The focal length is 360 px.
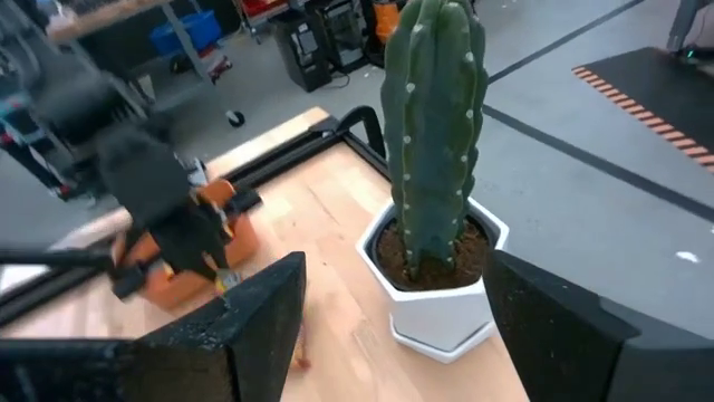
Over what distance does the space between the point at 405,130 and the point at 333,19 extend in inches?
111.97

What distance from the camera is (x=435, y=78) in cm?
20.3

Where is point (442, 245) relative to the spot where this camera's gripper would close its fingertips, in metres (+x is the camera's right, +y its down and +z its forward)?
(0.060, 0.017, 0.194)

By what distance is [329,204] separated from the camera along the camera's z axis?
24.55 inches

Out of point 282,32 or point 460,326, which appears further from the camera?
point 282,32

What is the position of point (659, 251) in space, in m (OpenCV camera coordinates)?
(1.078, 0.174, 1.275)

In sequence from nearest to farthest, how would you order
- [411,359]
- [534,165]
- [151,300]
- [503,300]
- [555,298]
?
[555,298] → [503,300] → [411,359] → [151,300] → [534,165]

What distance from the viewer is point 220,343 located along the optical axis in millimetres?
57

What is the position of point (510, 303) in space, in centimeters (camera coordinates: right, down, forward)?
(3.8, 2.5, 9.0)

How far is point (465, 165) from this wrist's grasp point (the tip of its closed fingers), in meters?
0.15

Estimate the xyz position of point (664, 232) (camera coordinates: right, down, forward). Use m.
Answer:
(1.131, 0.110, 1.318)

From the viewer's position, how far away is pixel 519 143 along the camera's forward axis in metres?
1.86

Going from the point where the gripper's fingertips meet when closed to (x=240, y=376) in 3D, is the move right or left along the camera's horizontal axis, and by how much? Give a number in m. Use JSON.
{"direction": "left", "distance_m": 0.031}

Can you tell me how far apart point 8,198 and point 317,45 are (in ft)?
9.08

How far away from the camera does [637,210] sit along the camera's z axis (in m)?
1.41

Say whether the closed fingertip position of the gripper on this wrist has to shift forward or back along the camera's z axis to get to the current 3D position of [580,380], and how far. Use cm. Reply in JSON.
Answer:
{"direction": "back", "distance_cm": 4.3}

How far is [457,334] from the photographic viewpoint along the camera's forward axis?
355 mm

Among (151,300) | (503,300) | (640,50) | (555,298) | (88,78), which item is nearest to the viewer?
(555,298)

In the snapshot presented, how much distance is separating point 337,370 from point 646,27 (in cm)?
301.7

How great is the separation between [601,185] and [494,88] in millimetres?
1000

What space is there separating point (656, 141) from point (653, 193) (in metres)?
0.35

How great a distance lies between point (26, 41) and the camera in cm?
35.5

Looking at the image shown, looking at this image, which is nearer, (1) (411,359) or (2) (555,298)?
(2) (555,298)

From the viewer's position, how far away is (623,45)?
7.393 feet

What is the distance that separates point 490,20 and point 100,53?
3.12 metres

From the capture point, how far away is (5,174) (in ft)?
10.63
